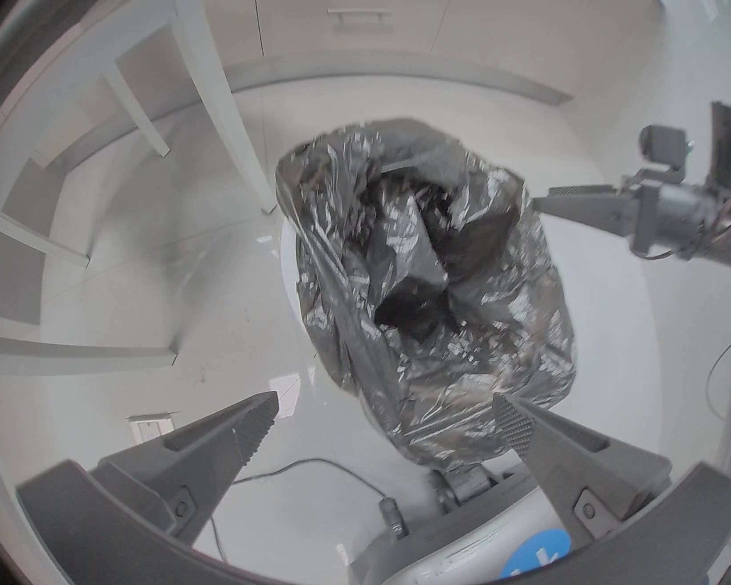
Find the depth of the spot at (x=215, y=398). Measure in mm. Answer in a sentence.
The estimated depth of the spot at (x=215, y=398) from the camera is 340mm.
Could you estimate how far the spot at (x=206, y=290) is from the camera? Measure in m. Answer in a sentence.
From the lens, the spot at (x=206, y=290) is about 0.374m away.
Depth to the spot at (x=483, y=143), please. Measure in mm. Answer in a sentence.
The depth of the spot at (x=483, y=143) is 532mm.
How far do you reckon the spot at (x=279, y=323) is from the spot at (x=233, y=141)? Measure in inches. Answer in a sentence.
The estimated distance from the spot at (x=233, y=141) to the spot at (x=279, y=323) is 11.2in.
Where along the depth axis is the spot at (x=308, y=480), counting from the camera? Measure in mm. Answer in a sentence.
In this image, the depth of the spot at (x=308, y=480) is roughly 331mm.
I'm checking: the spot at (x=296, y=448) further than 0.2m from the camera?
Yes
